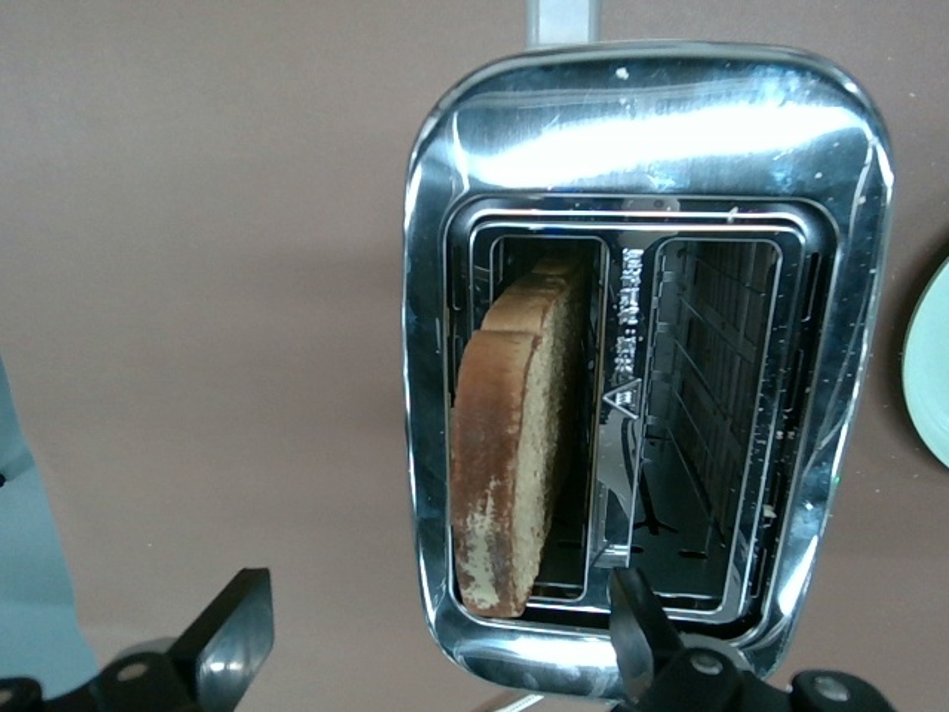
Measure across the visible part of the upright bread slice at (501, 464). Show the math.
True size ≈ 11.9 cm
Edge pixels: (474, 613), (539, 261)
Apparent size = sqrt((539 - 474)^2 + (613 - 261)^2) = 358 px
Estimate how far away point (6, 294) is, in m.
0.42
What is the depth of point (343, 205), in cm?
36.9
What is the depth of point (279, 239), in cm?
38.2
